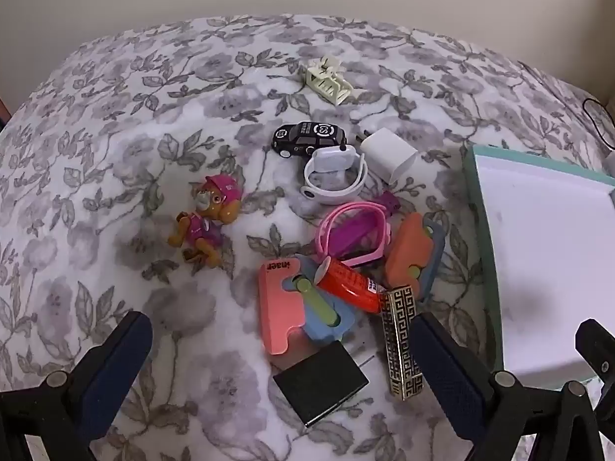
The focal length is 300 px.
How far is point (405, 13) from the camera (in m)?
0.406
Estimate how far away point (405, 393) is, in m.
0.175
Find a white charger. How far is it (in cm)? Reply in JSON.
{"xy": [391, 156], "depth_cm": 25.6}
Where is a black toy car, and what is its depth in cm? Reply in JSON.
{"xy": [300, 138], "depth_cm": 27.9}
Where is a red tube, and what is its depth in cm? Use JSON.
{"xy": [335, 277], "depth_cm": 19.7}
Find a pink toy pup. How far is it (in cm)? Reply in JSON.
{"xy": [217, 201], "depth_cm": 24.9}
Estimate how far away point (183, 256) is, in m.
0.251
